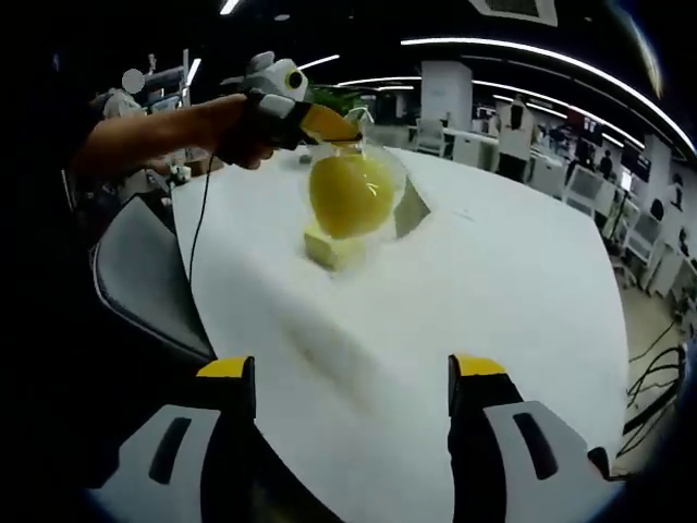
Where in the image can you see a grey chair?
(143, 275)

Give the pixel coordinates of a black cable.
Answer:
(200,214)

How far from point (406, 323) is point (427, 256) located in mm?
150

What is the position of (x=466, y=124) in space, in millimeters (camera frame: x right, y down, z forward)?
(2667, -3073, 4160)

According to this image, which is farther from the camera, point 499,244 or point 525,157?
point 525,157

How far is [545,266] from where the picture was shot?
0.338 m

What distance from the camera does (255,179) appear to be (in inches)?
32.66

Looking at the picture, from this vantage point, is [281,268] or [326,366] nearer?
[326,366]

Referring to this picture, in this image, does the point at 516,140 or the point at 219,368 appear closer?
the point at 219,368

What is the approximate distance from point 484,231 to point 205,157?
137.4 cm

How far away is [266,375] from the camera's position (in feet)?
0.710

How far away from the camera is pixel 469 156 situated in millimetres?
2553

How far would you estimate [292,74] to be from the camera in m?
0.200

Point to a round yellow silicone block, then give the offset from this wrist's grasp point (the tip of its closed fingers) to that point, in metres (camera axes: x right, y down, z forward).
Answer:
(347,196), offset (-0.013, -0.100, 0.037)

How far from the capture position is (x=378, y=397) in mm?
197

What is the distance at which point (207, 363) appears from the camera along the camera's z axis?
0.230 metres

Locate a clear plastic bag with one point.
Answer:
(394, 187)

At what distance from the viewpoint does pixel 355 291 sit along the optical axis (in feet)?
1.051

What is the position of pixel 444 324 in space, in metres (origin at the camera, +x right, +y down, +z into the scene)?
(0.119, 0.083, 0.265)

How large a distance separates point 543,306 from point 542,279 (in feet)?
0.249

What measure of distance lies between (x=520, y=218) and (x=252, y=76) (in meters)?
0.670

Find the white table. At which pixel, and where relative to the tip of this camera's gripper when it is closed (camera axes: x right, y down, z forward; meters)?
[490,283], offset (0.210, -0.015, 0.188)

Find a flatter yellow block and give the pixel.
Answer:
(331, 250)
